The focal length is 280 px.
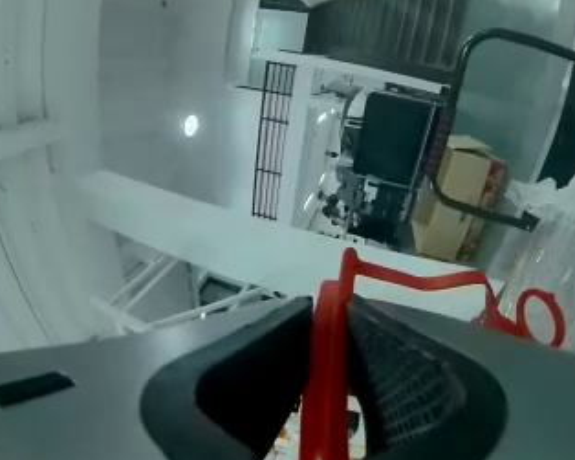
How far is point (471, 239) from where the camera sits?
51.72 inches

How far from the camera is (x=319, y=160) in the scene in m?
8.236

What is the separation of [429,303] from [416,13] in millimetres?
3319

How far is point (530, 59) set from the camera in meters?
0.892

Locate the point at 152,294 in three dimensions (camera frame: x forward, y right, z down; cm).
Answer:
(141.1, -68.8, 34.2)

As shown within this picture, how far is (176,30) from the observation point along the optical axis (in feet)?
18.180

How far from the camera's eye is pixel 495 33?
17.53 inches

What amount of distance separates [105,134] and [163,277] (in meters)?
5.012

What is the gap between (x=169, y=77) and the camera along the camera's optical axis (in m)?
5.968

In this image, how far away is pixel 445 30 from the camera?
2136 millimetres

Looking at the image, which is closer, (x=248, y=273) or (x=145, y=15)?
(x=248, y=273)

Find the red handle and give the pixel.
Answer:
(323, 415)

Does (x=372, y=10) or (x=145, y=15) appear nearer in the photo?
(x=372, y=10)

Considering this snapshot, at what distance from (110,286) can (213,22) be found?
704.5 cm

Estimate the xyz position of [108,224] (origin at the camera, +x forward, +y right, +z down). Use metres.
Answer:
(1.600, -1.086, 0.003)

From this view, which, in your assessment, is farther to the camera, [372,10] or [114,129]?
[114,129]

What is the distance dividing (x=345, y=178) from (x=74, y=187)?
9.997 ft

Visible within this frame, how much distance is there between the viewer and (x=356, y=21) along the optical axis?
3739 millimetres
